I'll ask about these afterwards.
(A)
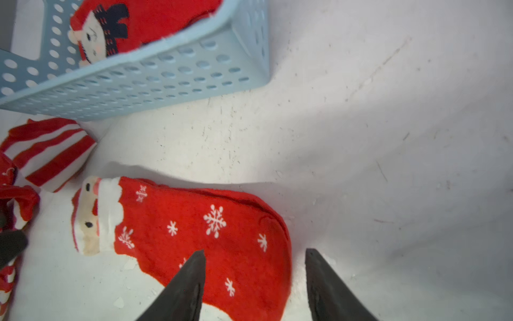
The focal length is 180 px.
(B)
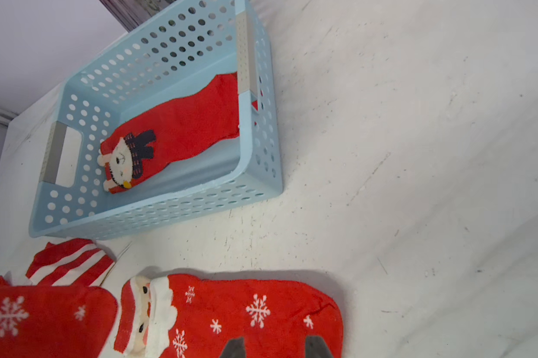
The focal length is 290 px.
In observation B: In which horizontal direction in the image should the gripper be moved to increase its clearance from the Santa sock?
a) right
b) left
a)
